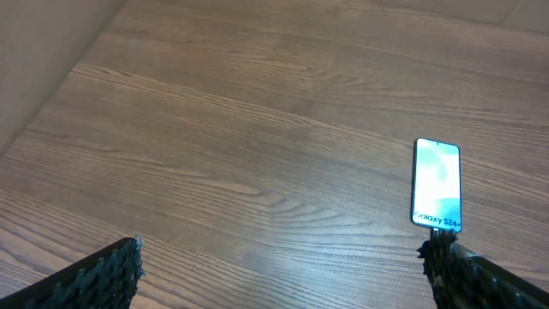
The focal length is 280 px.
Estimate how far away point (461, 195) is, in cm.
46.0
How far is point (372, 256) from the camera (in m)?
0.420
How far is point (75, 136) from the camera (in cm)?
50.4
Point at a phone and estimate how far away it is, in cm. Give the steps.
Pixel: (437, 166)
Endpoints: (413, 185), (460, 185)
Span in the image = 460 − 413 = 47 px
Real span ≈ 8.0 cm
Distance = focal length × real span / span in the image = 280 × 8.0 / 47 = 47.7 cm
